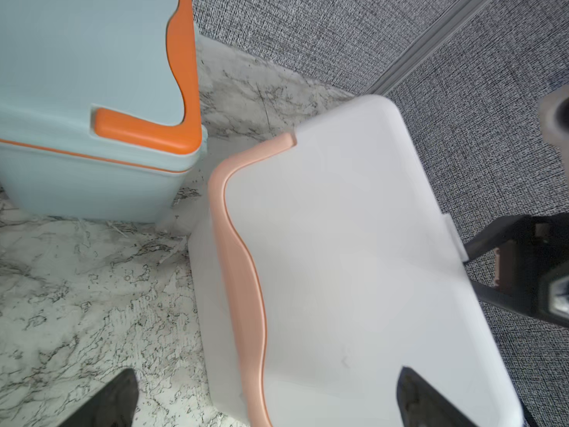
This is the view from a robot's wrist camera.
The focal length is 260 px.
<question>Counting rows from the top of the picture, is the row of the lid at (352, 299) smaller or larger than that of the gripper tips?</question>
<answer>smaller</answer>
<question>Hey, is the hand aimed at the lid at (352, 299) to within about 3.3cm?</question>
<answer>no</answer>
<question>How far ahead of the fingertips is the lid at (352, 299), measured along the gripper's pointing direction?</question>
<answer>0.060m</answer>
